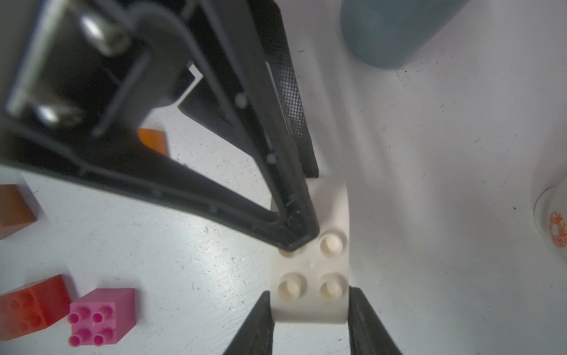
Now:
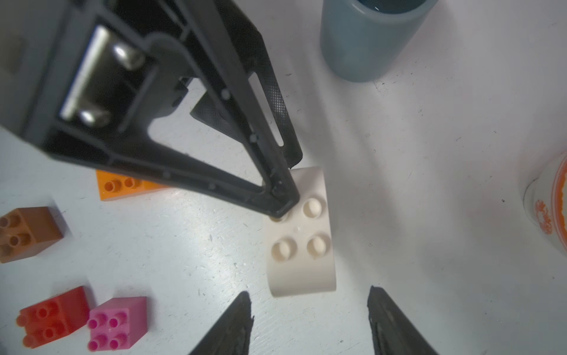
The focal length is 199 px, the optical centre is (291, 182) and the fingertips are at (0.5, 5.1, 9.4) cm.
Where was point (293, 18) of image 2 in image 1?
out of view
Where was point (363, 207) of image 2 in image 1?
[372, 206]
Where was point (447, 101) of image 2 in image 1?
[471, 97]
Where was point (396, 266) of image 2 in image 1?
[400, 269]
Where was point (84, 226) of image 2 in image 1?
[61, 209]
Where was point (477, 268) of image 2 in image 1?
[479, 274]
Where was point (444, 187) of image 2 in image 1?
[456, 190]
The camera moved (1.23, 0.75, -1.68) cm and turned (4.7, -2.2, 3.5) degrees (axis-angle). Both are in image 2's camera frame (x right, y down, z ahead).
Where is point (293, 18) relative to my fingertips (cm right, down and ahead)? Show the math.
In image 1: out of view, so can't triangulate
Depth ≈ 19.4 cm
Right of the camera ≈ 0.2 cm
Down from the camera ≈ -15.0 cm
From the fingertips = (right, down, depth) − fingertips = (0.2, -15.0, 19.4) − (0.5, 5.1, 9.4) = (-0.3, -20.1, 10.0) cm
Would the fingertips close on that exact spot? no
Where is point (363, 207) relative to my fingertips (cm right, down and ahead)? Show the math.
In image 1: (372, 206)
Lens distortion: small
With the camera's turn undone = (372, 206) rotated by (-4.7, 2.2, -3.5) degrees = (384, 218)
Disparity in x = 384 − 363 = 21 px
Pixels from centre = 384 − 291 = 93 px
Depth = (focal length × move right − pixels from centre × move ahead) ÷ disparity = (199 × 1.23 − 93 × (-1.68)) ÷ 21 = (244.77 − (-156.24)) ÷ 21 = 401.01 ÷ 21 = 19.1 cm
Right of the camera = (x − centre x) × depth ÷ focal length = (363 − 291) × 19.1 ÷ 199 = 6.9 cm
Down from the camera = (y − centre y) × depth ÷ focal length = (207 − 182) × 19.1 ÷ 199 = 2.4 cm
From the fingertips = (right, down, depth) − fingertips = (6.9, 2.4, 19.1) − (0.5, 5.1, 9.4) = (6.4, -2.7, 9.7) cm
Would the fingertips close on that exact spot? no
